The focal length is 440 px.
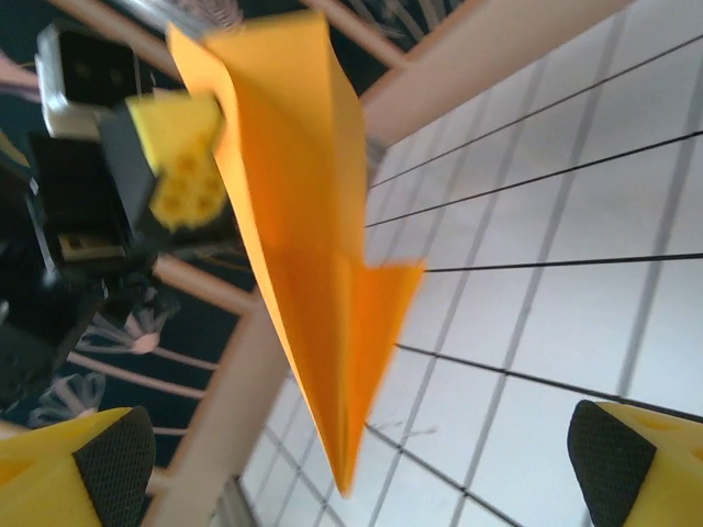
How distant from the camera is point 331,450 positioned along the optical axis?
0.569 feet

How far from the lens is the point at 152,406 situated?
76.9 centimetres

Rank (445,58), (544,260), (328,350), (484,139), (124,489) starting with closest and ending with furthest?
(124,489) → (328,350) → (544,260) → (484,139) → (445,58)

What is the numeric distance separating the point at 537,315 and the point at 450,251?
0.173 metres

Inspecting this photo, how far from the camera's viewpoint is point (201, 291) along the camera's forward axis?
0.814 metres

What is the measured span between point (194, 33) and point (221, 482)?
844 millimetres

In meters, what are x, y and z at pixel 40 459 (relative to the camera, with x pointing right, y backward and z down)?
(-0.050, -0.069, 0.031)

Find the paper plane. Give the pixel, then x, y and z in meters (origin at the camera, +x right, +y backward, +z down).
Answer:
(319,264), at (-0.014, -0.187, -0.002)

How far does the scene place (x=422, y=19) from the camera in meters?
0.598

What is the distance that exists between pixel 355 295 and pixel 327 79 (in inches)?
3.78

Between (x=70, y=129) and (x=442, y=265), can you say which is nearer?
(x=70, y=129)

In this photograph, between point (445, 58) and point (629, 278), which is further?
point (445, 58)

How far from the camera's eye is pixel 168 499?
0.774 m

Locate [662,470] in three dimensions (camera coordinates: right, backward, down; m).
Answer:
(0.048, -0.066, 0.031)

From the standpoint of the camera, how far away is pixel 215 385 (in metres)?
0.812

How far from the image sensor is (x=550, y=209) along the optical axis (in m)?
0.403

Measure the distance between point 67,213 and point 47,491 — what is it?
0.182 m

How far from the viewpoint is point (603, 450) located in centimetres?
8.1
